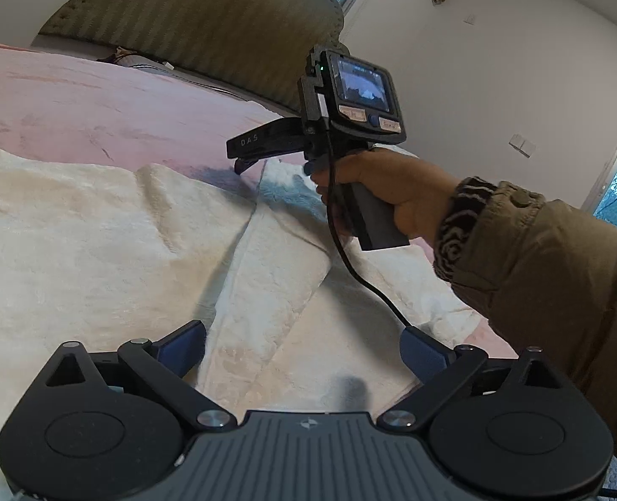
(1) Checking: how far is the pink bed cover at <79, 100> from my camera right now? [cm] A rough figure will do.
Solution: approx. 26 centimetres
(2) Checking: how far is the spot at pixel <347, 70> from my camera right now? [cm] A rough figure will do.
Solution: approx. 20 centimetres
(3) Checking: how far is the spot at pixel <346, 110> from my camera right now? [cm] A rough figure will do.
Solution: approx. 20 centimetres
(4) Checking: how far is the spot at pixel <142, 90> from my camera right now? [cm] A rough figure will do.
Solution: approx. 40 centimetres
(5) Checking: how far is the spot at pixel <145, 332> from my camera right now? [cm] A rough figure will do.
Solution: approx. 12 centimetres
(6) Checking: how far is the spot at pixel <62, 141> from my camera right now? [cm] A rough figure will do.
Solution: approx. 19 centimetres
